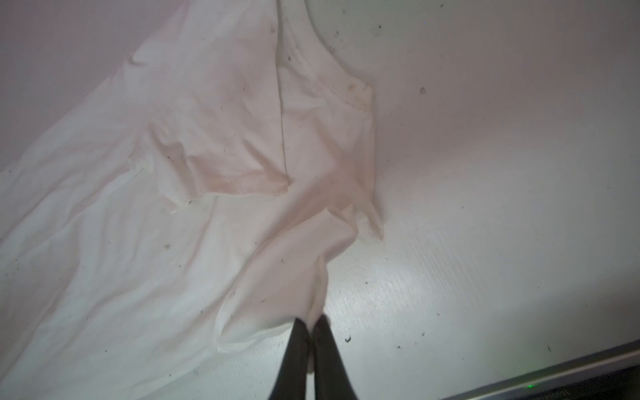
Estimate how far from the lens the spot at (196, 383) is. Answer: about 26.5 centimetres
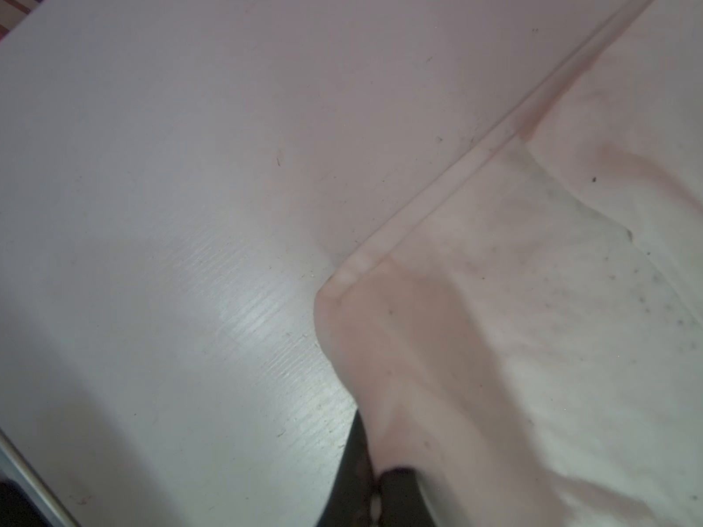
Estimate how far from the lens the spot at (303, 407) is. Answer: about 16.2 centimetres
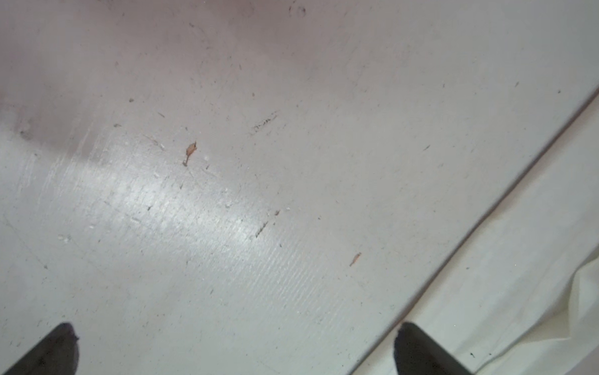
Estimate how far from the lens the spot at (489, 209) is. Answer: about 24.7 centimetres
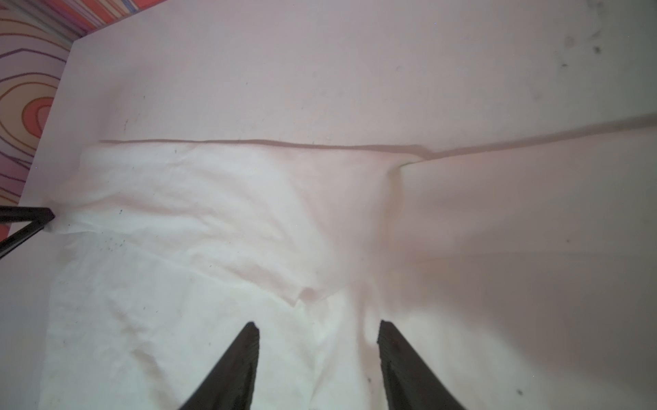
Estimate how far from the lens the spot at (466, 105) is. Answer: about 16.0 centimetres
